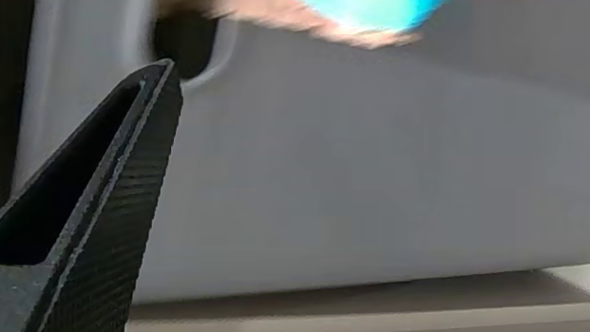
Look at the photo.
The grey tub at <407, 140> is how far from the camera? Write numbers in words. Twenty-four centimetres
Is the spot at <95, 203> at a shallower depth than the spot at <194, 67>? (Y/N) Y
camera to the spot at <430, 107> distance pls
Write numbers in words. Twenty-four centimetres
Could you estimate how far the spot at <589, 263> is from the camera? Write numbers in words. Thirty-two centimetres
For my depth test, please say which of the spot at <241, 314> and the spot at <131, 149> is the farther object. The spot at <241, 314>
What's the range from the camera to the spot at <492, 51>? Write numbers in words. Twenty-four centimetres
